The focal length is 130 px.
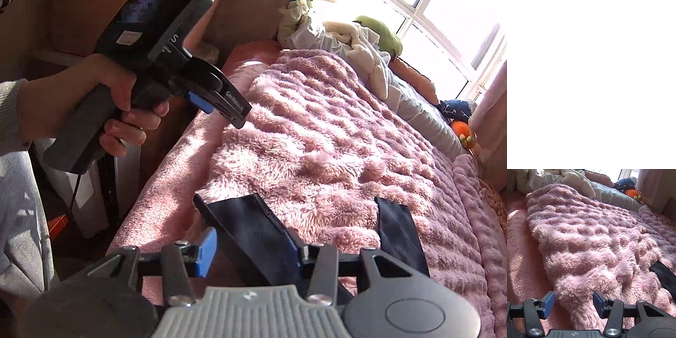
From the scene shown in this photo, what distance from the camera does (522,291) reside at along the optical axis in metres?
0.239

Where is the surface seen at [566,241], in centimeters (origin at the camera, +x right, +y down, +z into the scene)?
(-5.9, -2.9, 30.7)

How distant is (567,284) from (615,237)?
29.8 cm

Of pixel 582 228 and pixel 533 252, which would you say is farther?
pixel 582 228

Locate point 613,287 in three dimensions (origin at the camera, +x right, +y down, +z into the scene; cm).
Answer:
(4.3, 6.6, 24.8)

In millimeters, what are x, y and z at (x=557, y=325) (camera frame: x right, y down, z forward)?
(-56, 123, 197)

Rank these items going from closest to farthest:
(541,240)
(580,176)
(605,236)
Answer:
(541,240)
(605,236)
(580,176)

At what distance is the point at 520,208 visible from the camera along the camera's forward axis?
1.683ft

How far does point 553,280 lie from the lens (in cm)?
24.0

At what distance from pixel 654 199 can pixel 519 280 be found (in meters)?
1.728

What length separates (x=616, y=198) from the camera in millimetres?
1149

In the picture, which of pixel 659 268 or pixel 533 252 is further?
pixel 659 268

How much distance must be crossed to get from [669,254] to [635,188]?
1137 mm

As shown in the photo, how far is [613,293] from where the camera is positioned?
24.0cm

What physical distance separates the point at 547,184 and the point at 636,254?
65.3 cm

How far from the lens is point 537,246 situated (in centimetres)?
33.6

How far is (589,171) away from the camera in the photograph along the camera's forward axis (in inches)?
51.01

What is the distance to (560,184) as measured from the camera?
2.176ft

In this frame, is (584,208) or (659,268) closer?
(659,268)

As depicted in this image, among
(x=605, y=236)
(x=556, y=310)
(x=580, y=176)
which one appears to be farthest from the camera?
(x=580, y=176)

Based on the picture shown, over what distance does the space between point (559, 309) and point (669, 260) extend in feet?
1.605

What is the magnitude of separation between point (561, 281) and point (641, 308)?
172mm

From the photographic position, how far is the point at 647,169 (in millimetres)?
1246
